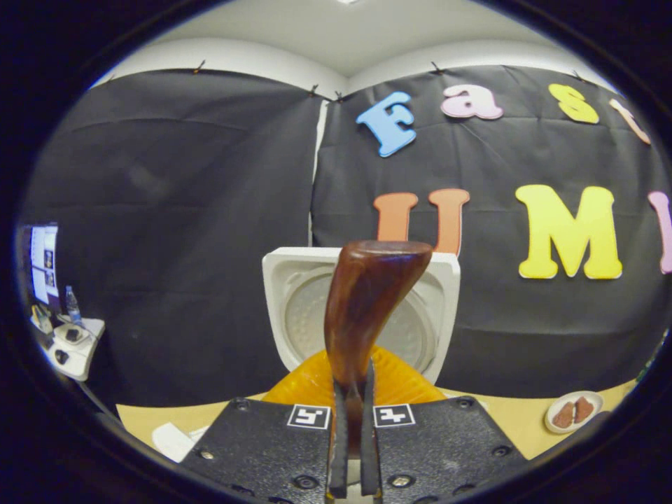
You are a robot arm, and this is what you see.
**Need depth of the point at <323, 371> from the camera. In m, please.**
Around 0.102 m.

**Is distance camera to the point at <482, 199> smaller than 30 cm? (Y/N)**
N

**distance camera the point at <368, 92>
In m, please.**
Looks like 0.745 m.

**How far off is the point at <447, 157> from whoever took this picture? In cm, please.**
It's 56.4 cm away.

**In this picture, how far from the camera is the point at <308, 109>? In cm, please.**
85.8 cm, roughly.

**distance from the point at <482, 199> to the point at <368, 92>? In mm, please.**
My estimate is 734 mm.

